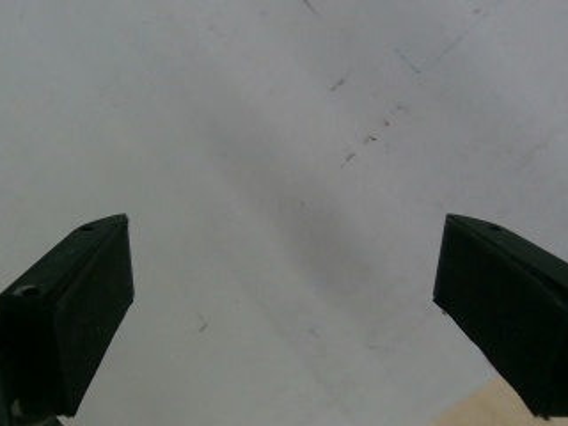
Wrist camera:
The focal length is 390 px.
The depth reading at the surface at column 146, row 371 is 7.5 inches.
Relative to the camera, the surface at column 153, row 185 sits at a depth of 7.1 inches.
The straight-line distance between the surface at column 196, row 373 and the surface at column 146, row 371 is 1.0 inches.
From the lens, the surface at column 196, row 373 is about 7.5 inches away.
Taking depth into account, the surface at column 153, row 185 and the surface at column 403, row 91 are 4.8 inches apart.
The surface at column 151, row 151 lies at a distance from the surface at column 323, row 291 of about 4.1 inches.
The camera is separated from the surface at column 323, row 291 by 7.2 inches.
